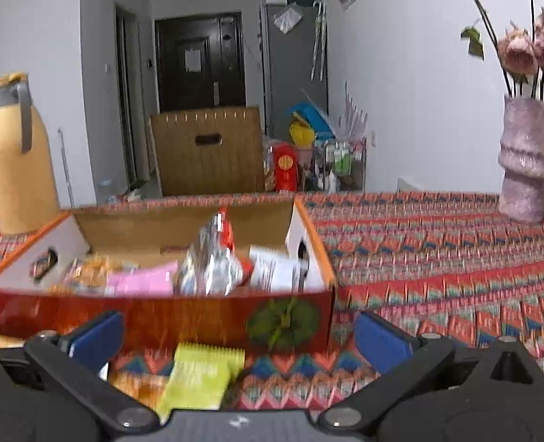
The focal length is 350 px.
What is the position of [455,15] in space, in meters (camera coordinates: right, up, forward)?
(0.607, 0.661, 0.892)

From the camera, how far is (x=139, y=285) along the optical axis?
0.318 metres

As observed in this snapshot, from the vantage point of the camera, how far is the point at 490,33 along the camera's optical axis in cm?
48.9

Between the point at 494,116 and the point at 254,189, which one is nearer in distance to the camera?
the point at 494,116

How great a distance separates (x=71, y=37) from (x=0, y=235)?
7.968 feet

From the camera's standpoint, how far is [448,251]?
461 mm

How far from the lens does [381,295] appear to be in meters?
0.367

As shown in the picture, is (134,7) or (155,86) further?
(155,86)

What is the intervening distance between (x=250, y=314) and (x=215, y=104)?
4.706 meters

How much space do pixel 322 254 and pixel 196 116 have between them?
101.2cm

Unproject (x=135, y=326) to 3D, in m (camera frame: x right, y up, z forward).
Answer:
(-0.107, -0.084, 0.258)

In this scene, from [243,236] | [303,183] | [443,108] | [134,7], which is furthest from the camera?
[134,7]

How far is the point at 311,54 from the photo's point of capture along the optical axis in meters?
2.812

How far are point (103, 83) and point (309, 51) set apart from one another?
1.847 metres

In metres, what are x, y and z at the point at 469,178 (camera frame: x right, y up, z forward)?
(0.621, 0.135, 0.980)

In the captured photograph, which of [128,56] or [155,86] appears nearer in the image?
[128,56]

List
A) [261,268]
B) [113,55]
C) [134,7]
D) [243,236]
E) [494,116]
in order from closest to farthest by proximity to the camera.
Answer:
1. [261,268]
2. [243,236]
3. [494,116]
4. [113,55]
5. [134,7]

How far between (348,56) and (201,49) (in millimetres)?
2834

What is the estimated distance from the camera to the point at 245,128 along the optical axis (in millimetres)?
1220

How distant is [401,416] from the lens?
0.053 metres

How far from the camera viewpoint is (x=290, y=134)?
275.6 cm

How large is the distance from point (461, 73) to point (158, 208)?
1007 millimetres

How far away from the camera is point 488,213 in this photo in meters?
0.613
